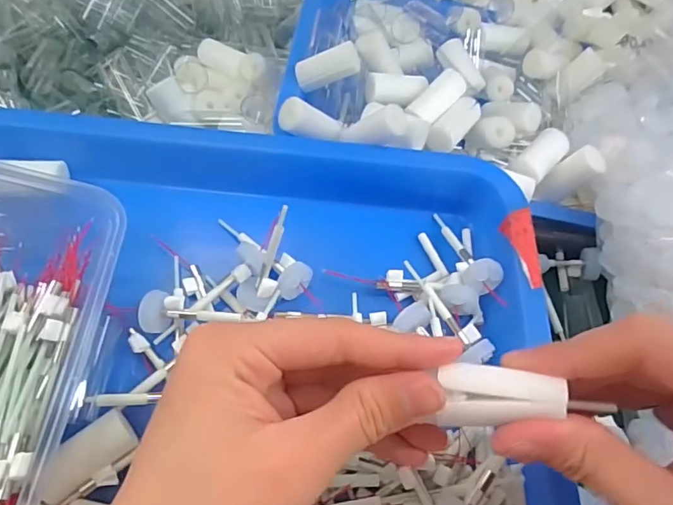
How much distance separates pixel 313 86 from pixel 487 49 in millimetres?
149

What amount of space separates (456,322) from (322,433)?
135mm

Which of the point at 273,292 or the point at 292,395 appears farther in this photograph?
the point at 273,292

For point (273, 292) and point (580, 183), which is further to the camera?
point (580, 183)

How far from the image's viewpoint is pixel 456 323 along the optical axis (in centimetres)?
26.7

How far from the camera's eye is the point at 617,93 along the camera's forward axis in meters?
0.367

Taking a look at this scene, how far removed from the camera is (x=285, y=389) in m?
0.185

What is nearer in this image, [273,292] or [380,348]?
[380,348]

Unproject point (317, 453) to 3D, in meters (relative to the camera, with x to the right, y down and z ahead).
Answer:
(-0.006, 0.059, 0.149)

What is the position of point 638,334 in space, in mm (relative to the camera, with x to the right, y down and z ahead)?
(89, 24, 149)

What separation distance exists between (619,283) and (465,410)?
17.0cm

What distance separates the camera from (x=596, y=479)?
0.498ft

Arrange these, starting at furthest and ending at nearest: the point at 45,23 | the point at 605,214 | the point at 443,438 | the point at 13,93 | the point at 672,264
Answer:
the point at 45,23, the point at 13,93, the point at 605,214, the point at 672,264, the point at 443,438

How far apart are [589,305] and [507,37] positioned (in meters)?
0.223

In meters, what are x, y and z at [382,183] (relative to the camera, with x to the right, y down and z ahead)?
(0.028, -0.042, 0.311)

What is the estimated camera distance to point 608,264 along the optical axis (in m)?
0.293

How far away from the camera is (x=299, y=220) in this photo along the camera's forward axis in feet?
1.065

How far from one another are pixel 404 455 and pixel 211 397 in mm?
76

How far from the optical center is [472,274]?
0.268 meters

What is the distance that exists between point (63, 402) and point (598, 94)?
0.386 meters

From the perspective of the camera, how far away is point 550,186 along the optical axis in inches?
12.61

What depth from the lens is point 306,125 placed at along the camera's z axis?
0.306 metres

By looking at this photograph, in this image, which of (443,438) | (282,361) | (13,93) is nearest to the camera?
(282,361)
